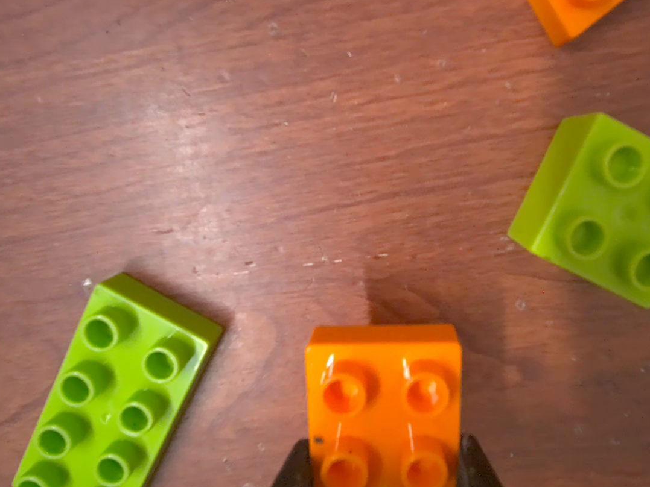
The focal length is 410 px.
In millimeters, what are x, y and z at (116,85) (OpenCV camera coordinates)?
(-51, -37, 111)

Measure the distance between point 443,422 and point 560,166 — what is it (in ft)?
0.197

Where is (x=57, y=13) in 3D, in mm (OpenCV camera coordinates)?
(-63, -52, 109)

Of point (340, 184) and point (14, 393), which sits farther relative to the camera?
point (14, 393)

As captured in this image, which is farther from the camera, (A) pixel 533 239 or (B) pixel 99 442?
(B) pixel 99 442

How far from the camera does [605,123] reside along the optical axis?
8.0cm

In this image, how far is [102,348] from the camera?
0.111 meters

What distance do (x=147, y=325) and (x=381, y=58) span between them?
86 mm

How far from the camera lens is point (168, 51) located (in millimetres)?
107

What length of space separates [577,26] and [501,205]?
0.141 ft

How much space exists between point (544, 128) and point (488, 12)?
30 millimetres

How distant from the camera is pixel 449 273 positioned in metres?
0.108

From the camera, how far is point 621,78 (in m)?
0.092

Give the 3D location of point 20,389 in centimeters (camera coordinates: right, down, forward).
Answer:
(-8.5, 3.9, 13.4)

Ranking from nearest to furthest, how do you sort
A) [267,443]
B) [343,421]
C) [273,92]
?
[343,421] → [273,92] → [267,443]

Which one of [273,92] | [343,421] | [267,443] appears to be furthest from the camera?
[267,443]

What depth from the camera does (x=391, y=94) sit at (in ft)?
0.331

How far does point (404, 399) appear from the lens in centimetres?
7.9

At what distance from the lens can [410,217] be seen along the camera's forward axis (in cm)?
10.6

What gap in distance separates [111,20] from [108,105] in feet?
0.063

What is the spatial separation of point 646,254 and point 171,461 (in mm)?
141

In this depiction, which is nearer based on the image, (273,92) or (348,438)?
(348,438)

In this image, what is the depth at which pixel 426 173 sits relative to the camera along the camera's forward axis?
10.3 cm
